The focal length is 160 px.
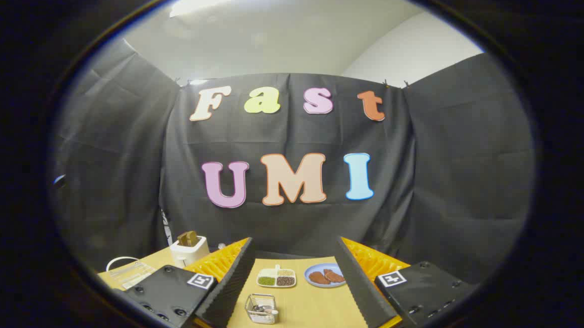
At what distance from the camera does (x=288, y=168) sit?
95.8 cm

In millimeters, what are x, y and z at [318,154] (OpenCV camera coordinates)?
(158, -65, 976)

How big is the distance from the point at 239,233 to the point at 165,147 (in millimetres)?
898

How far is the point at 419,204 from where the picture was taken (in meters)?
0.795

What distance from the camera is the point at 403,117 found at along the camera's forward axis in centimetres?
98.1

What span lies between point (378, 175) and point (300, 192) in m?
0.512

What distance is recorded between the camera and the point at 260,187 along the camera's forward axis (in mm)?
936

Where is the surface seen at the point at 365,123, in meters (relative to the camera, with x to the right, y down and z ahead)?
(0.502, -0.332, 1.023)

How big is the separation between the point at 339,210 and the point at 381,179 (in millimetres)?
346

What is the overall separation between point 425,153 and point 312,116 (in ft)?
2.699

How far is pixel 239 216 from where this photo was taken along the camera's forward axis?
2.946 ft

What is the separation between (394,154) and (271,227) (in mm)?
942

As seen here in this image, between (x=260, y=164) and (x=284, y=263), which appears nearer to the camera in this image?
(x=284, y=263)

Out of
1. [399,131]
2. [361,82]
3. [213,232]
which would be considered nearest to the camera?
[213,232]

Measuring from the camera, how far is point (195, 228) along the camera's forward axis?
2.855 ft

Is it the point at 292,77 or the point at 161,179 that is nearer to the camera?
the point at 161,179

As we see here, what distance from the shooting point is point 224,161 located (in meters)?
0.971

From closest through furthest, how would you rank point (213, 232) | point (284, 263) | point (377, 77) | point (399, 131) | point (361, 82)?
point (284, 263), point (213, 232), point (399, 131), point (361, 82), point (377, 77)

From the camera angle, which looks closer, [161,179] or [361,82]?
[161,179]

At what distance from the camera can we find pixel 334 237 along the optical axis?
0.837 m

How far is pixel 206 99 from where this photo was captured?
109.1 cm

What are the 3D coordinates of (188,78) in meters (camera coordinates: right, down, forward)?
(-1.073, -1.038, 1.212)

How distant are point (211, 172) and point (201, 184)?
116 mm
